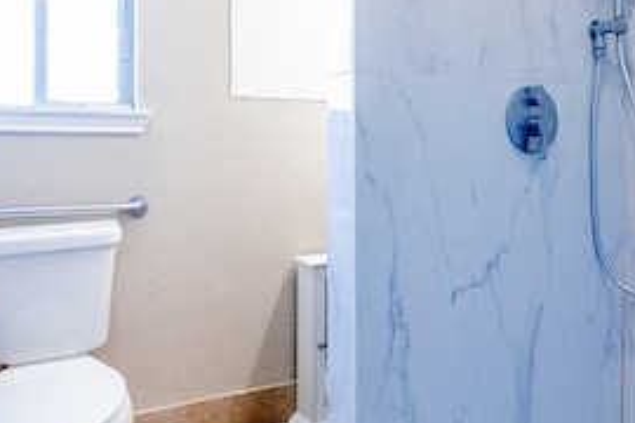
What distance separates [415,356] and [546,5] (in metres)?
0.88

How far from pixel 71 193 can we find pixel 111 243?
25 cm

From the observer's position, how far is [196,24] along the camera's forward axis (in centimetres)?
204

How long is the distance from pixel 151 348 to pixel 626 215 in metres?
1.56

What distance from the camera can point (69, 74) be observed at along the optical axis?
2047 millimetres

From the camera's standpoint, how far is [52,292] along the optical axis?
1.76 m

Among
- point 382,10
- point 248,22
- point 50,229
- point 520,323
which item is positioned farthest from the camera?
point 248,22

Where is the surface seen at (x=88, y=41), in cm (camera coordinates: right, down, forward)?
(-79, -60, 206)

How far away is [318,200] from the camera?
2.32m

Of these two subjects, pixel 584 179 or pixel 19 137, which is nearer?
pixel 584 179

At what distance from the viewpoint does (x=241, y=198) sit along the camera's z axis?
7.17 ft

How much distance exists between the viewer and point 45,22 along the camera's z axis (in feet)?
6.56

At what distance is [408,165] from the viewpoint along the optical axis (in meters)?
1.23

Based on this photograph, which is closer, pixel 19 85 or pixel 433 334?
pixel 433 334

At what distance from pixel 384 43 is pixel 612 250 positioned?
2.79ft

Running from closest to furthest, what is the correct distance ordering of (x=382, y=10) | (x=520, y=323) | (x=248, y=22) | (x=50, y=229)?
(x=382, y=10)
(x=520, y=323)
(x=50, y=229)
(x=248, y=22)

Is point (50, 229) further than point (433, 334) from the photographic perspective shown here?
Yes

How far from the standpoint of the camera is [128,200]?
2.00 meters

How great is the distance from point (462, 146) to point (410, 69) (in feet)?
0.69

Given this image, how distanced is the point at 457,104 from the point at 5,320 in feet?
4.47

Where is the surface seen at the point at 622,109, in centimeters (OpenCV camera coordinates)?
(81, -27, 148)

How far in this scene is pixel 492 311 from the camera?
1.35m

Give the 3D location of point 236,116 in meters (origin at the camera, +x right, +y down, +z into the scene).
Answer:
(-0.29, -0.36, 2.15)
